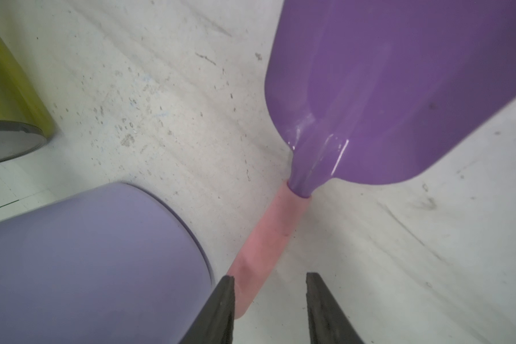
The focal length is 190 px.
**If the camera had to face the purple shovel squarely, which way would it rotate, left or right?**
Right

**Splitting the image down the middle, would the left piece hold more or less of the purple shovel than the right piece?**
Less

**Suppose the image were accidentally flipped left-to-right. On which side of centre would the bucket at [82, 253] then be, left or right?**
Right

